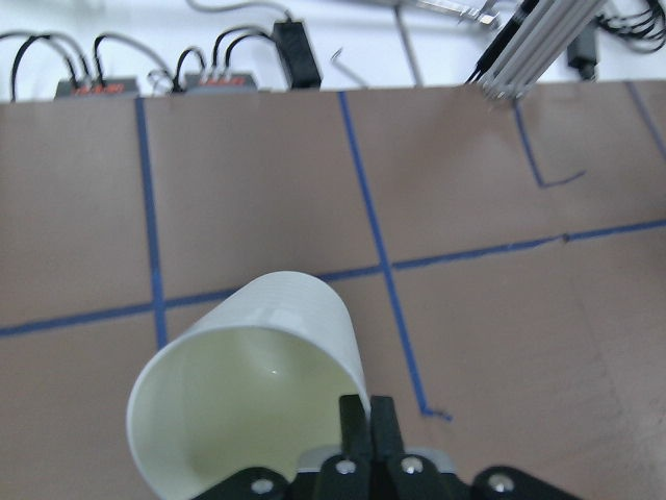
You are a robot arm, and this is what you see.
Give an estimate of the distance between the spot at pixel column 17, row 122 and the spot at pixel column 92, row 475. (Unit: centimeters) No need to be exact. Roughly 34 centimetres.
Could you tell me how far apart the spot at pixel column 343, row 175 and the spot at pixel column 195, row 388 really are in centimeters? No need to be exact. 37 centimetres or so.
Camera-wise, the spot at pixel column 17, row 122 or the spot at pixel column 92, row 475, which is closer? The closer one is the spot at pixel column 92, row 475.
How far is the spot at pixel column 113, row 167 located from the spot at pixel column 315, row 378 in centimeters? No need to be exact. ~36 centimetres
